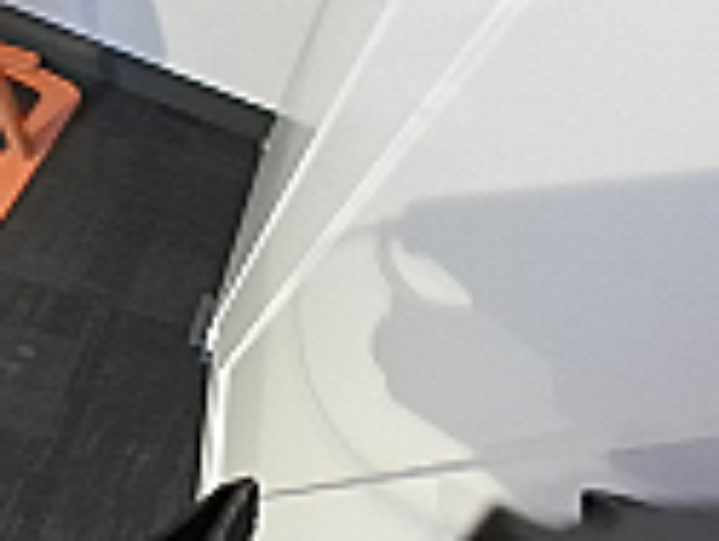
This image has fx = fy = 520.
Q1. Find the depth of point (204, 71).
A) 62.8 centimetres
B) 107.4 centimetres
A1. B

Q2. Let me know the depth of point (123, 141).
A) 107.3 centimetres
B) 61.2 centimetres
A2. A

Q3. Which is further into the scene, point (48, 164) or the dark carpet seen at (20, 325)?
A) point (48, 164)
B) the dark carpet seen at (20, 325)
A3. A

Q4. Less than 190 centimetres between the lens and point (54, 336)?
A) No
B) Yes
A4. B

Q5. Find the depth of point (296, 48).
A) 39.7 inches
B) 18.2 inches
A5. A

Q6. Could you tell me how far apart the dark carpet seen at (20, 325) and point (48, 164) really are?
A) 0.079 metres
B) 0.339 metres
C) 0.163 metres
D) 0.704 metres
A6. B

